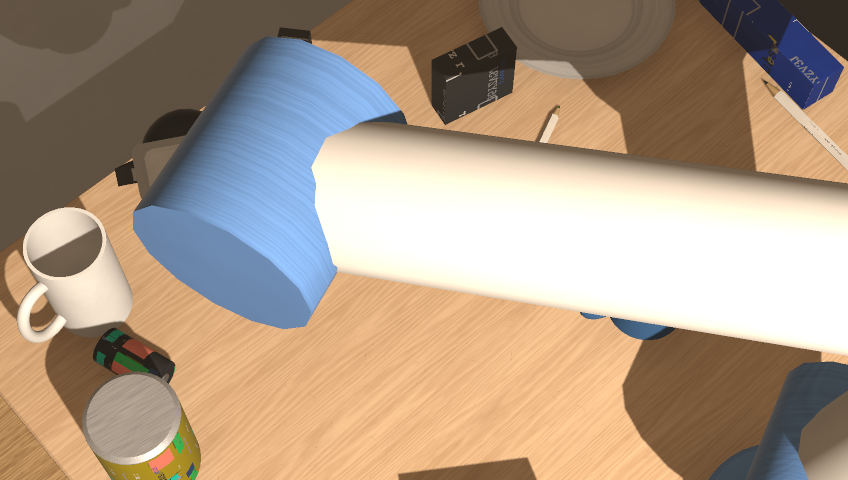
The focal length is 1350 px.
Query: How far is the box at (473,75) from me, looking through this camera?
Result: 47.6 in
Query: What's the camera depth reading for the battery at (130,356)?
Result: 43.8 in
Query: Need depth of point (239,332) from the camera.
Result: 45.6 in
